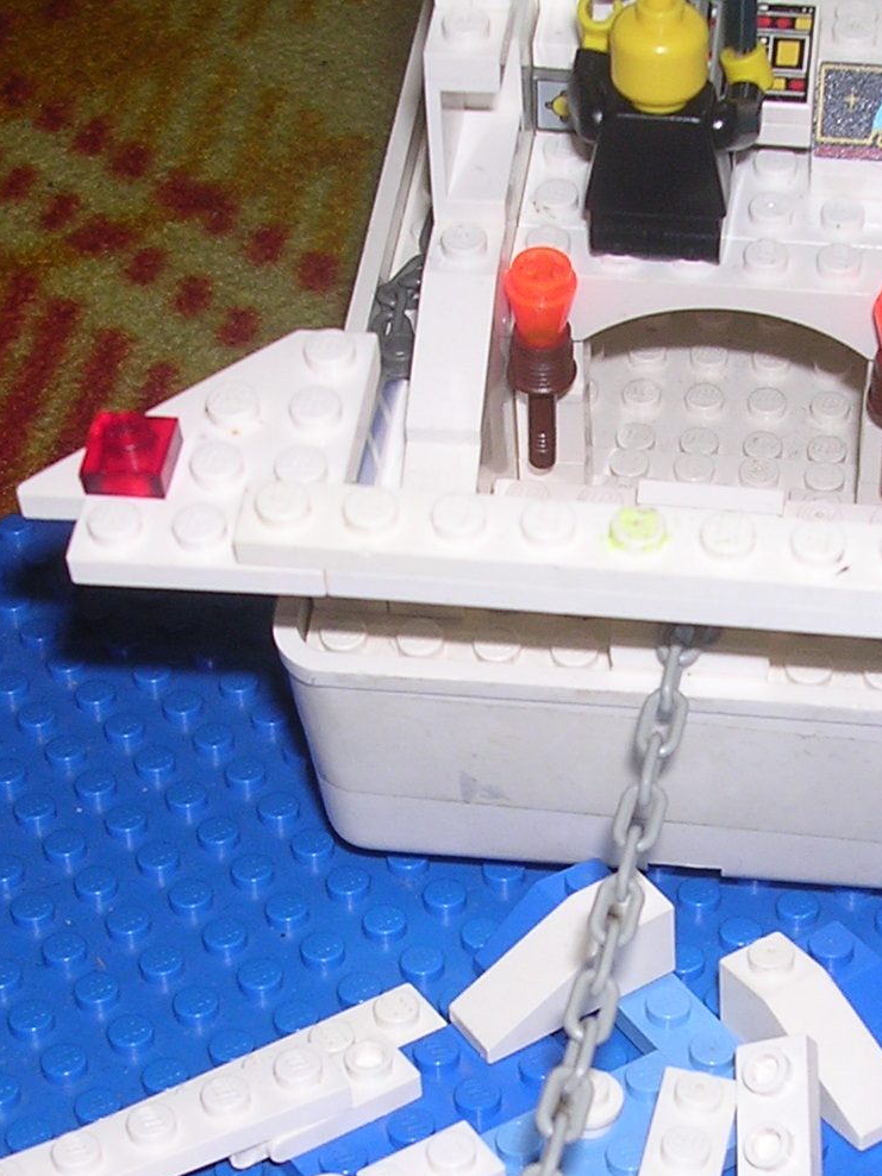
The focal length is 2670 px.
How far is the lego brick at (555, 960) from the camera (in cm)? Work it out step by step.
Opposite edges: (450, 1022), (673, 906)
Real span: about 2.7 cm
Span in the image = sqrt((673 - 450)^2 + (1022 - 906)^2) = 251 px
Distance from the camera = focal length * real span / span in the image = 2670 * 2.7 / 251 = 28.7 cm
